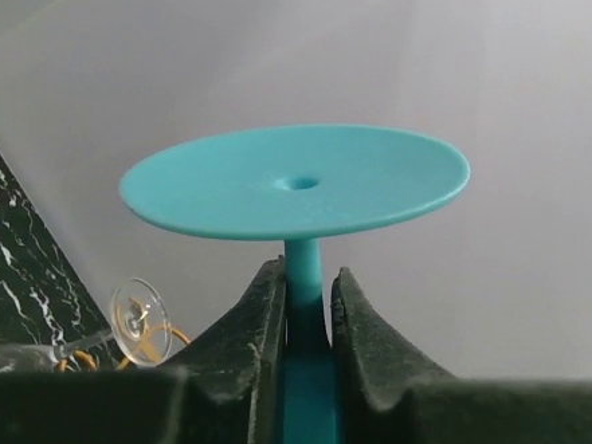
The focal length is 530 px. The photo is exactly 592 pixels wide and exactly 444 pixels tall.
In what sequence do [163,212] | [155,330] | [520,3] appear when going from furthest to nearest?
[520,3] → [155,330] → [163,212]

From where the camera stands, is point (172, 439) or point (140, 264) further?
point (140, 264)

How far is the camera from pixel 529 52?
2.396 ft

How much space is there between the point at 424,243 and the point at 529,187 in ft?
0.588

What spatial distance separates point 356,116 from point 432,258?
25.5cm

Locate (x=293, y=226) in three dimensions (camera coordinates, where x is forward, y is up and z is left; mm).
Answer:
(98, -1, 0)

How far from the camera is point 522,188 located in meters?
0.783

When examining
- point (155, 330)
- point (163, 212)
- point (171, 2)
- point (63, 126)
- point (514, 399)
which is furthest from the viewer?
point (63, 126)

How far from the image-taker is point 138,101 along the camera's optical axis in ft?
2.788

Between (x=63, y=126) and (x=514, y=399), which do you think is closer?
(x=514, y=399)

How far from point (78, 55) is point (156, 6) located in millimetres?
156

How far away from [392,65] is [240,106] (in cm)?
24.1

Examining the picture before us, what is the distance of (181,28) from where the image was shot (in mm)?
811

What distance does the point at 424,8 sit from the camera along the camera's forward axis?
0.738 m

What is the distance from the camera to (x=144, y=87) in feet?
2.768

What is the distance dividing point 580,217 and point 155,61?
0.705m

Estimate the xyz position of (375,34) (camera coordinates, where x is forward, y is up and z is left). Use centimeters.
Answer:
(75.8, 27.5, -11.6)

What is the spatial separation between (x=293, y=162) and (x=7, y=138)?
35.76 inches

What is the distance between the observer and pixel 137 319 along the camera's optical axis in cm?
40.3

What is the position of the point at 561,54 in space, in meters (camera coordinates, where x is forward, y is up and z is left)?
(0.724, 0.239, -0.379)

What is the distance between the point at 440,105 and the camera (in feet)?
2.521

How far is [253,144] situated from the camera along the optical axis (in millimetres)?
141

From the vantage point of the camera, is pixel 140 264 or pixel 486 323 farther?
pixel 140 264
